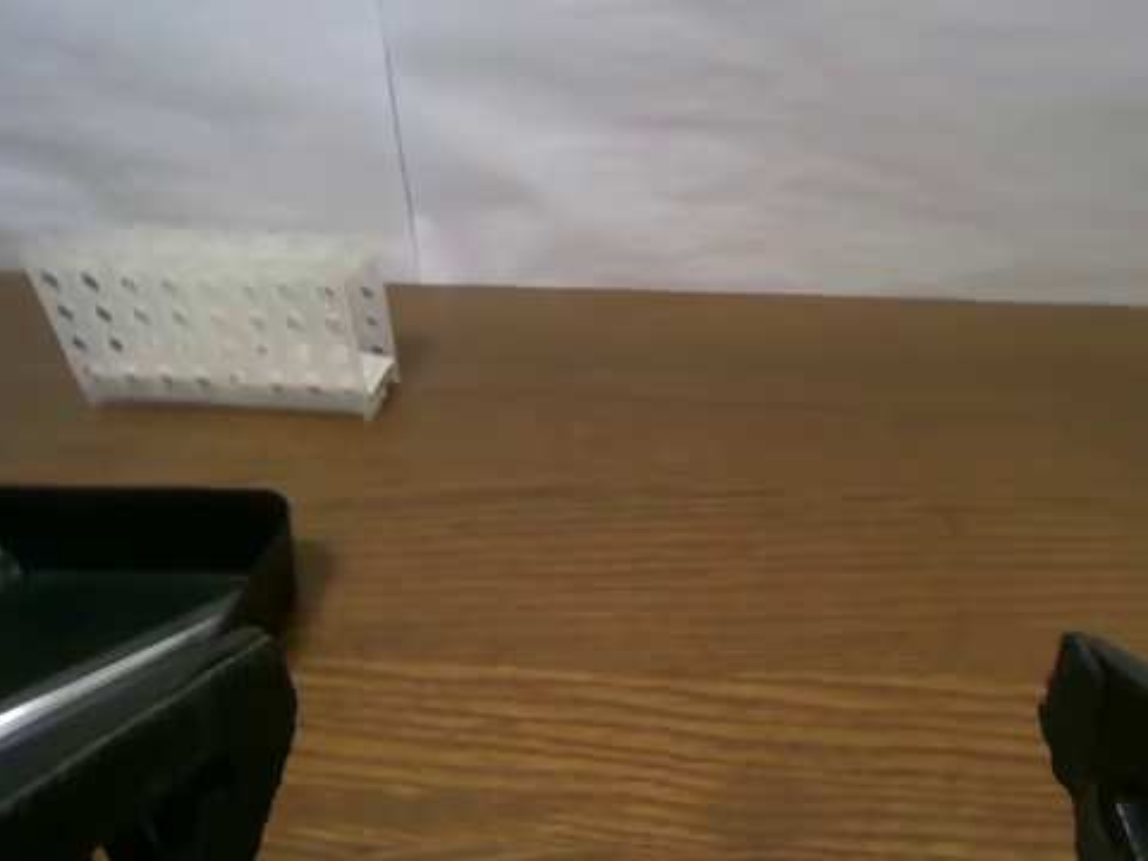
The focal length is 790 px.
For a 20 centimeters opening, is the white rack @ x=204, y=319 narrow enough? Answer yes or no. yes
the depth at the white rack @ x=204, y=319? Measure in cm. about 45.2 centimeters
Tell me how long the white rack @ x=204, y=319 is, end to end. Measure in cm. about 19.5 centimeters
